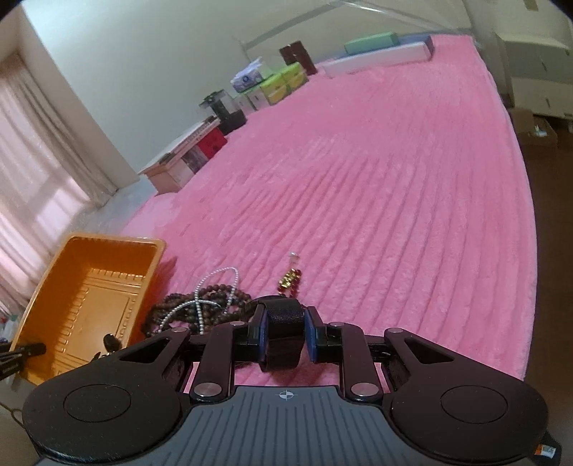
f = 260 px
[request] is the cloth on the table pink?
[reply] Yes, it's pink.
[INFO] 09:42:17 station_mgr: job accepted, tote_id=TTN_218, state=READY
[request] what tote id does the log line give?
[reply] The tote id is TTN_218.
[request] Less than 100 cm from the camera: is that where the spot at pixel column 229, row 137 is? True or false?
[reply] true
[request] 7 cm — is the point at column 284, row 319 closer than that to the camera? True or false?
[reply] false
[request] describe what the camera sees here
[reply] A black gripper reaches over a pink-covered table with a dark beaded tangle near its jaws, an orange-yellow open bin to the left, and assorted boxes and containers towards the back.
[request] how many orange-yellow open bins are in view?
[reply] There is one orange-yellow bin.
